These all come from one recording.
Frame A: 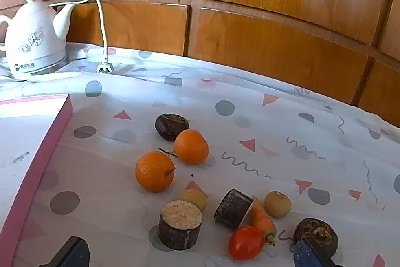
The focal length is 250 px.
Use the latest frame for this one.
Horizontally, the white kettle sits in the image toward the left.
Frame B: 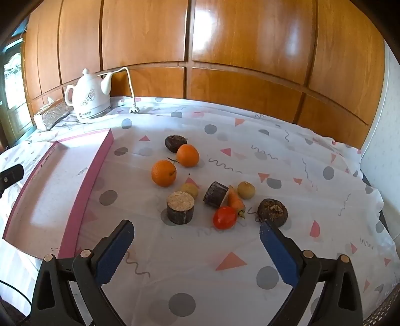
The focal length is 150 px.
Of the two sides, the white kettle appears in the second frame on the left.
